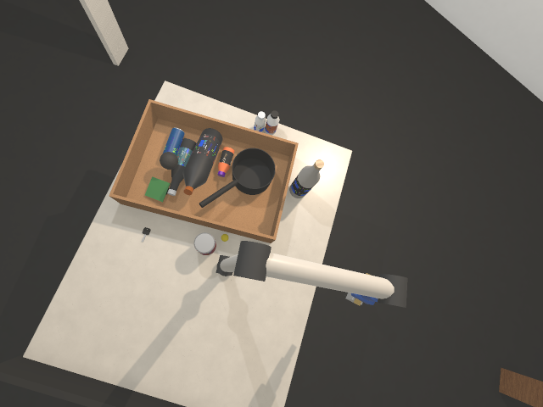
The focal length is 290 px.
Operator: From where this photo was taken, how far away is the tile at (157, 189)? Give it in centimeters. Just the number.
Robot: 111.5
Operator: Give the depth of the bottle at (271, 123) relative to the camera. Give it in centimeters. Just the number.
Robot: 117.9
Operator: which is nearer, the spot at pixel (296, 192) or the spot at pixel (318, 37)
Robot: spot at pixel (296, 192)
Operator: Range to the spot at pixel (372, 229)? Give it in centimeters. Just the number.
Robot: 214.7
